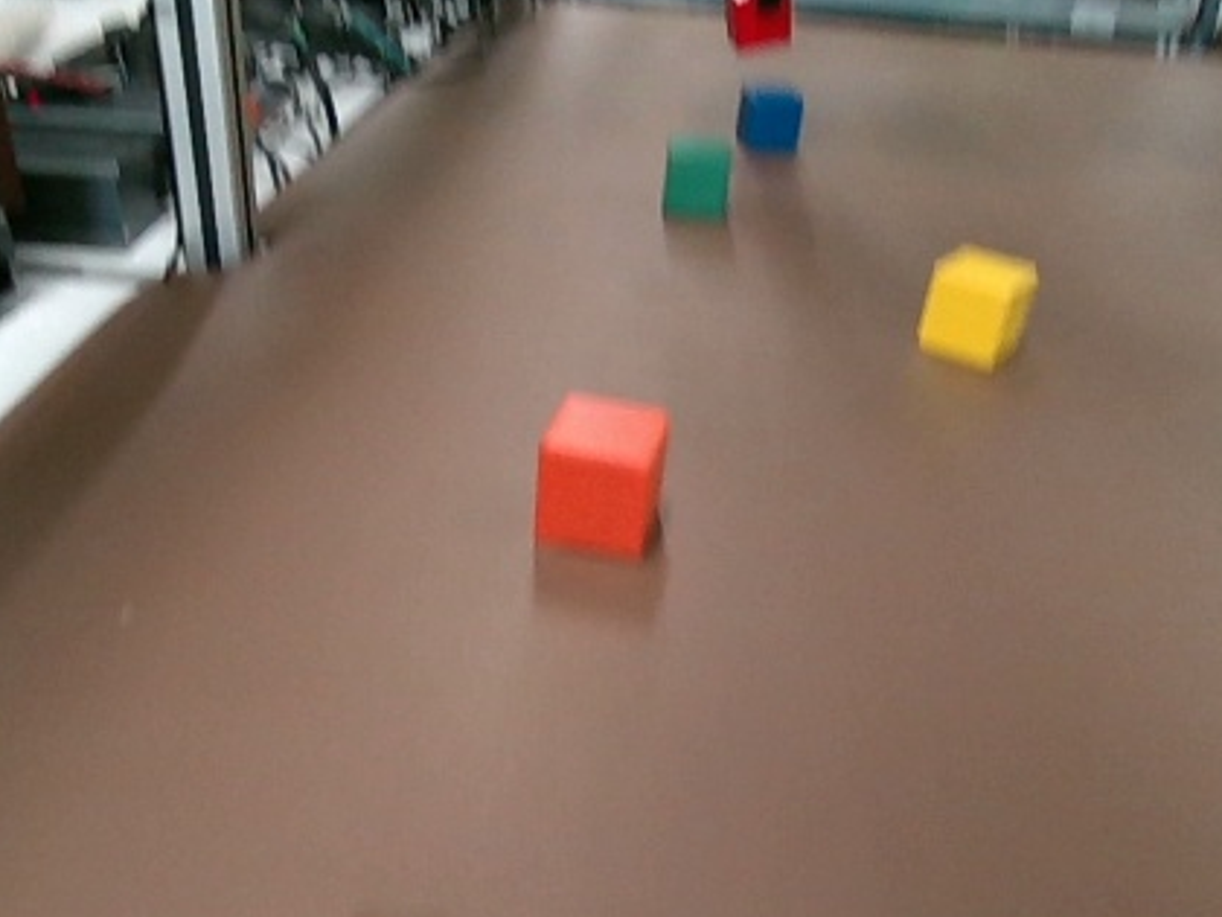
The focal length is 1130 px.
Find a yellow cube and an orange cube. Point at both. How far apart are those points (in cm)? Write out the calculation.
Yellow cube: at (979, 304), depth ≈ 68.3 cm
Orange cube: at (603, 443), depth ≈ 47.9 cm
Offset across the image ≈ 27.3 cm
Depth offset = 68.3 - 47.9 = 20.4 cm
Straight-line distance = √(offset across the image² + depth offset²) = √(27.3² + 20.4²) = 34.1 cm
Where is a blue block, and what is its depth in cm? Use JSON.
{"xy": [772, 109], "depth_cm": 106.1}
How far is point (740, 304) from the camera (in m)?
0.757
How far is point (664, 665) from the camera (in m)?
0.444
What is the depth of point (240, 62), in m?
0.686
